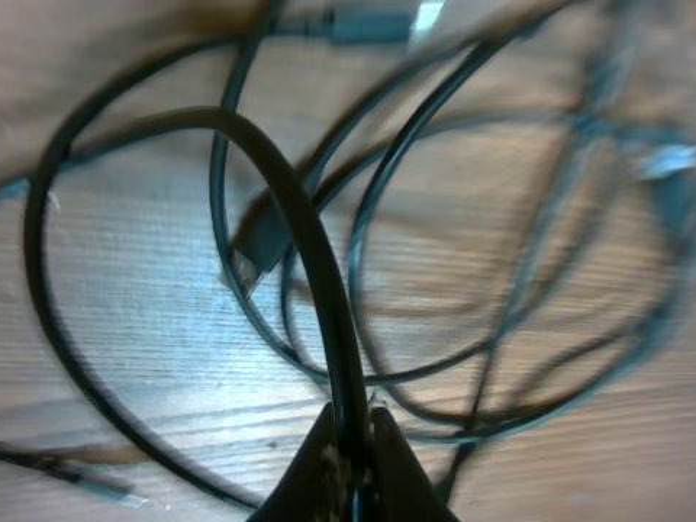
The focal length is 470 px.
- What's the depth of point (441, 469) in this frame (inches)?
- approx. 9.5 in
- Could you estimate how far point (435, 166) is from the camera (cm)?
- approx. 15.5 cm
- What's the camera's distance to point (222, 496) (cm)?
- approx. 23.0 cm
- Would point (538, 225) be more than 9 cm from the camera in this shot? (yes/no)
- yes
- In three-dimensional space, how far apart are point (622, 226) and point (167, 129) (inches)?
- approx. 6.5 in
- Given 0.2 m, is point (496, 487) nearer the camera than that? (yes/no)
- no
